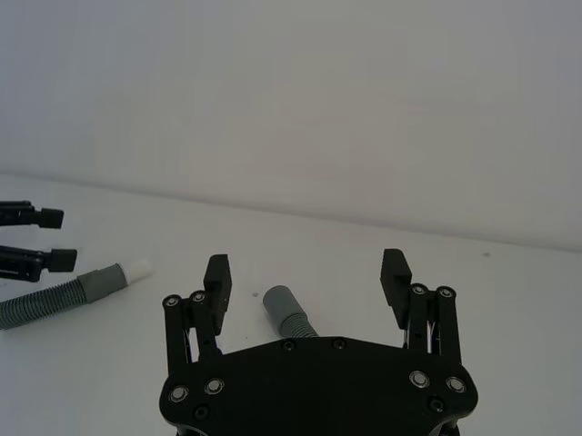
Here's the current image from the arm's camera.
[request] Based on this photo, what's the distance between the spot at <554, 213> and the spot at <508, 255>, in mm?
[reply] About 69 millimetres
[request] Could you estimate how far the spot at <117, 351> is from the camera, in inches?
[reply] About 11.5 inches
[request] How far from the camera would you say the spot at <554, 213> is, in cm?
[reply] About 40.8 centimetres
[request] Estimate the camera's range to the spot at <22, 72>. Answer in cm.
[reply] About 45.0 centimetres
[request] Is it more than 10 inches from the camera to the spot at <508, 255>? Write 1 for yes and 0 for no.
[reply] 1
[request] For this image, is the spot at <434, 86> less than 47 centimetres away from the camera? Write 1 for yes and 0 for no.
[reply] 1
